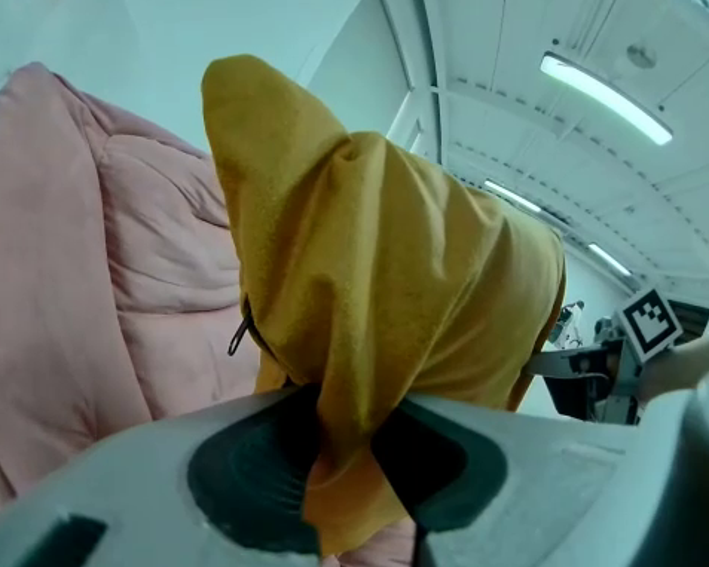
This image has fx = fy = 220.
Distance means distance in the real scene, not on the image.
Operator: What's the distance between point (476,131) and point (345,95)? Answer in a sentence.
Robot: A straight line from point (476,131) to point (345,95) would be 2.700 meters long.
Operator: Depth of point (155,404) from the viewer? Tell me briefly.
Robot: Point (155,404) is at a depth of 0.181 meters.
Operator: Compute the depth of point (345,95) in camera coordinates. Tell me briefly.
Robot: Looking through the camera, point (345,95) is about 1.381 meters away.
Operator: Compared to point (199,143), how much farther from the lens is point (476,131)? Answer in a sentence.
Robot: Behind point (199,143), at a greater camera distance, sits point (476,131), by 2.208 meters.
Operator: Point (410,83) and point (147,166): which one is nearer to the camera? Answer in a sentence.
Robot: Measured from the camera, the closer of point (410,83) and point (147,166) is point (147,166).
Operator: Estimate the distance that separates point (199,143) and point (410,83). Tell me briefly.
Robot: The Euclidean distance from point (199,143) to point (410,83) measures 2.584 meters.
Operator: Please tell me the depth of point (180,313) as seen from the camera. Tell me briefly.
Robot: From the lens, point (180,313) is about 0.264 meters away.
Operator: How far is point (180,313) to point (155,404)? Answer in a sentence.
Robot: A string stretched from point (180,313) to point (155,404) would measure 0.126 meters.
